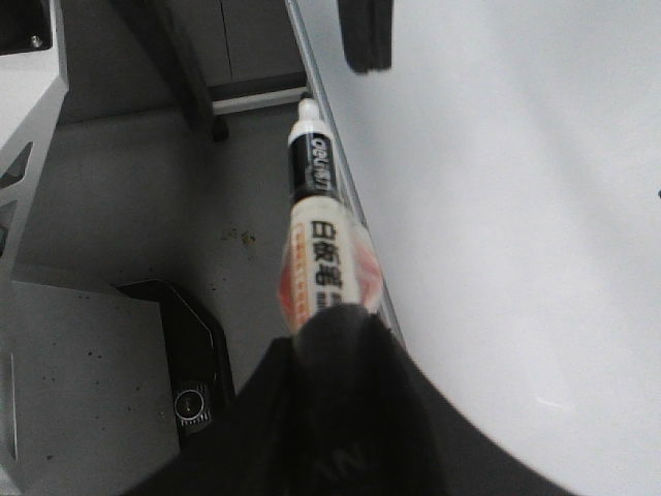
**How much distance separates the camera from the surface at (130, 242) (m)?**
Roughly 1.017m.

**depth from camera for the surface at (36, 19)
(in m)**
Roughly 0.383m.

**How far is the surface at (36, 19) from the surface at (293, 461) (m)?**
Roughly 0.430m.

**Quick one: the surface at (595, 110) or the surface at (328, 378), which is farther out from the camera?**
The surface at (595, 110).

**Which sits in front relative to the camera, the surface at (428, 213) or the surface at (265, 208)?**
The surface at (428, 213).

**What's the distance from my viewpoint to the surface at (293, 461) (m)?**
Roughly 0.068m.

